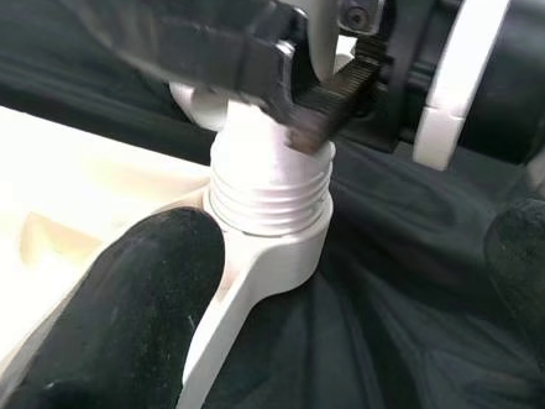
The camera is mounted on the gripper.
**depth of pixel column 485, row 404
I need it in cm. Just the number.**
20.3

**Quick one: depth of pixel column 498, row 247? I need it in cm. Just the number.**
9.2

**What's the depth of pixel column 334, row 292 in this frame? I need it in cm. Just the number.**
25.2

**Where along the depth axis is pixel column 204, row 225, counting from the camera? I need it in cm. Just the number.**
9.4

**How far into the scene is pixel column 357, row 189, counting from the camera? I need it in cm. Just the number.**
29.1

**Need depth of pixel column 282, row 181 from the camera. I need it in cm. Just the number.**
20.5

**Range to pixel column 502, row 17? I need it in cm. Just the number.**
10.8

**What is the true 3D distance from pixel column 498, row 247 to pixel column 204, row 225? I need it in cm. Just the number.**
5.5

